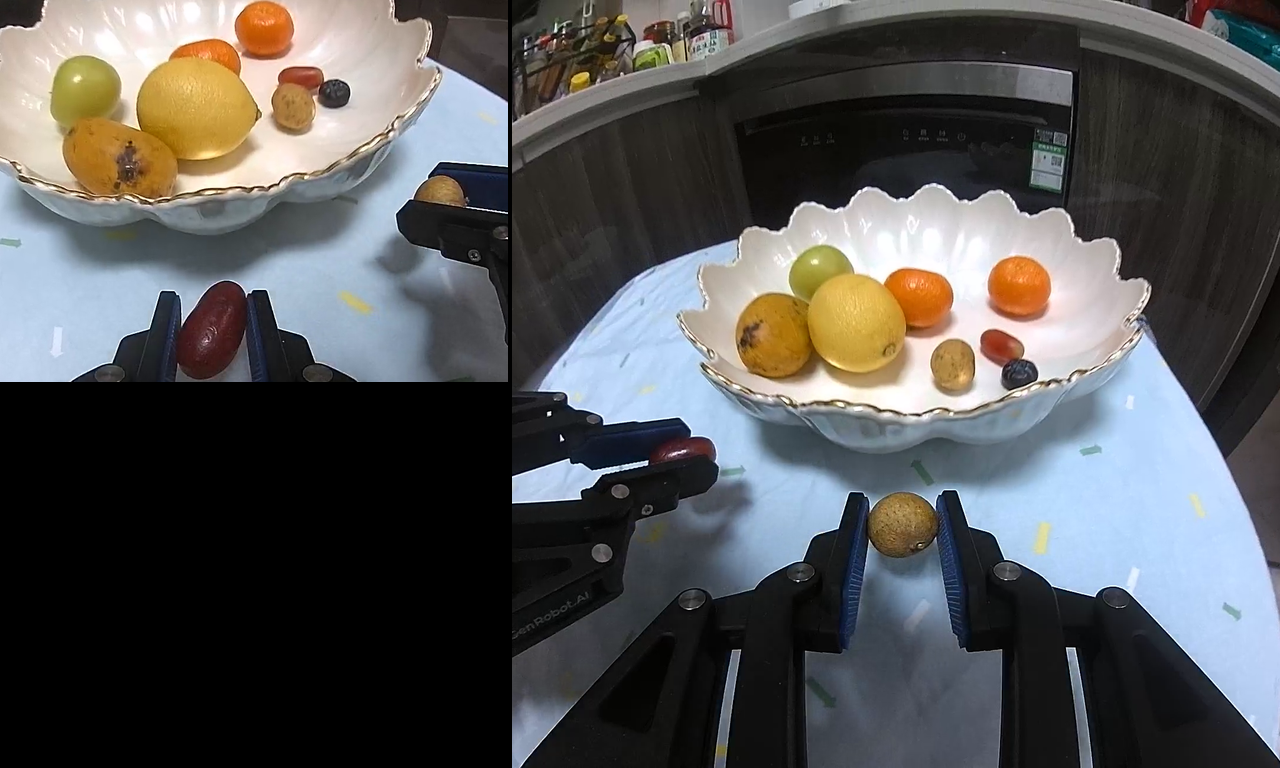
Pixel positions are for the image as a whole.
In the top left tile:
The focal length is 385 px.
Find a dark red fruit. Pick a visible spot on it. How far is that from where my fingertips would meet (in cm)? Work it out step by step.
Where the fingertips would meet: at (211, 304), depth ≈ 13.1 cm
Dark red fruit: at (211, 330), depth ≈ 11.0 cm
Forward = object depth - fingertip depth = 11.0 - 13.1 = -2.1 cm
Right of the fingertips ≈ 0.0 cm
Down from the fingertips ≈ 0.3 cm
Distance = √(forward² + right² + down²) = √((-2.1)² + 0.0² + 0.3²) = 2.1 cm
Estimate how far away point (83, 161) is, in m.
0.16
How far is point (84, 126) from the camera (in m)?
0.17
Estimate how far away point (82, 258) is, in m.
0.19
